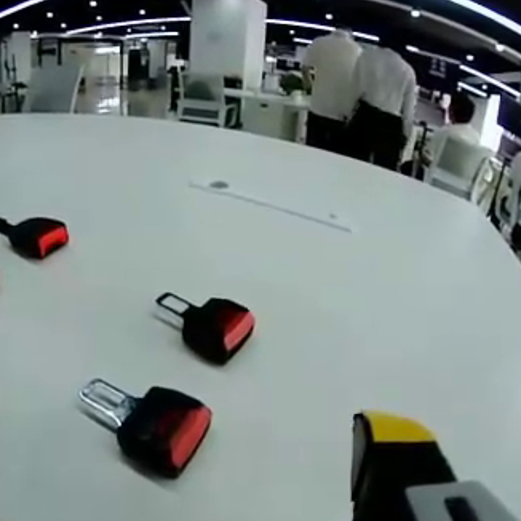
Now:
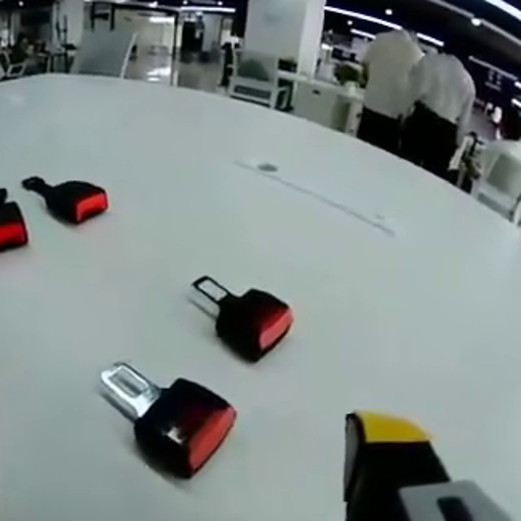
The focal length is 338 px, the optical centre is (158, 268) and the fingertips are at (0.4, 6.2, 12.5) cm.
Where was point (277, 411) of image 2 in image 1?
[250, 407]
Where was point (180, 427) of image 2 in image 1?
[160, 430]
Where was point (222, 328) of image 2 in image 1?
[188, 337]
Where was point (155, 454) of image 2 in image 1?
[139, 458]
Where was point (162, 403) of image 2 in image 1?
[139, 411]
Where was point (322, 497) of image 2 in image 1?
[313, 490]
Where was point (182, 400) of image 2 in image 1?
[159, 405]
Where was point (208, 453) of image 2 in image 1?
[189, 452]
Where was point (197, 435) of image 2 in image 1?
[176, 436]
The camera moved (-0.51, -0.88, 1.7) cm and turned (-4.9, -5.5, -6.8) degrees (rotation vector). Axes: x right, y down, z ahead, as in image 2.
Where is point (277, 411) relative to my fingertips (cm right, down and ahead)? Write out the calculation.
Same point in image 1: (250, 407)
Lens distortion: too large to triangulate
Estimated depth ≈ 21.0 cm
Right of the camera ≈ 8.2 cm
Down from the camera ≈ 10.0 cm
From the fingertips = (right, down, depth) − fingertips = (8.2, 10.0, 21.0) − (0.4, 6.2, 12.5) = (7.8, 3.8, 8.5) cm
Is that point where the fingertips would close? no
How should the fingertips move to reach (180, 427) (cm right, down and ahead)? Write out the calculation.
Same point in image 1: (160, 430)
Lens distortion: significant, but it mostly cancels in the depth
Without the rotation = (160, 430) rotated by (4.9, 5.5, 6.8) degrees = (175, 397)
Shift in y = 397 − 427 = -30 px
Pixels from centre = 397 − 268 = 129 px
Depth = (focal length × move down − pixels from centre × move ahead) ÷ shift = (338 × (-0.88) − 129 × 1.7) ÷ (-30) = (-297.44 − 219.3) ÷ (-30) = -516.74 ÷ (-30) = 17.2 cm
Right of the camera ≈ 1.2 cm
Down from the camera ≈ 8.8 cm
From the fingertips = (right, down, depth) − fingertips = (1.2, 8.8, 17.2) − (0.4, 6.2, 12.5) = (0.8, 2.6, 4.7) cm
Is that point where the fingertips would close? no
